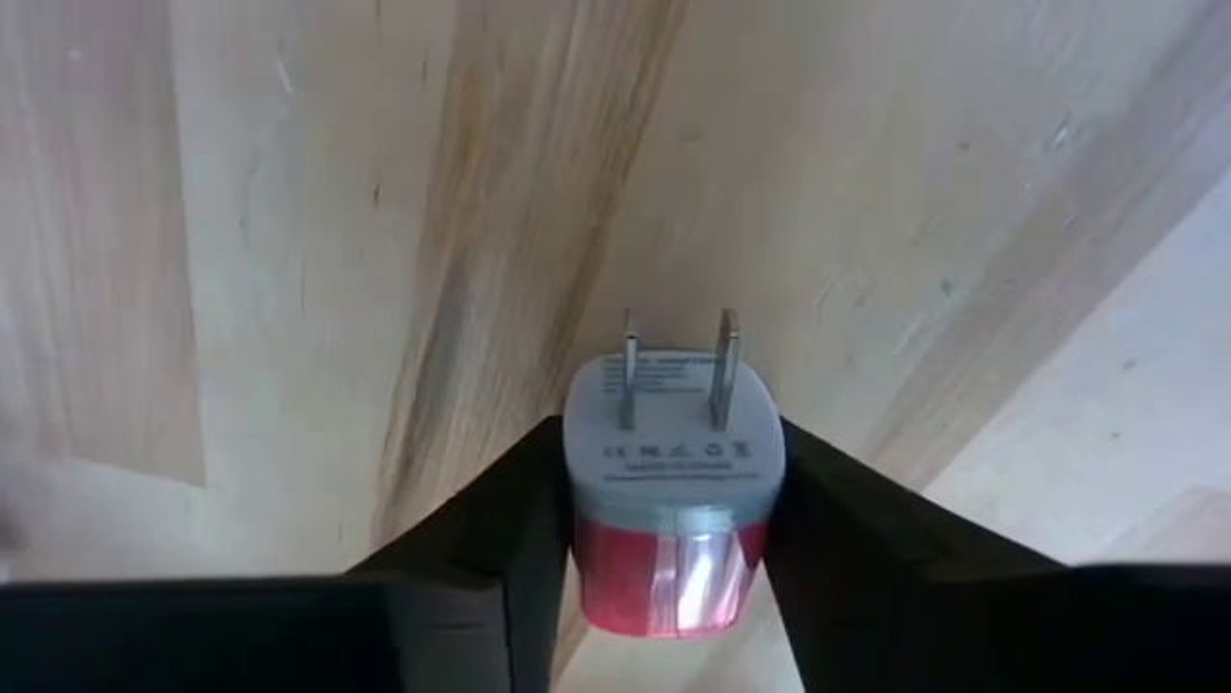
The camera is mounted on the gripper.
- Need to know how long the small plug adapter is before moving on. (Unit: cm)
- 4.3 centimetres
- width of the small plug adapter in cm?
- 2.8 centimetres
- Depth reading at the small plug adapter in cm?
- 8.2 centimetres
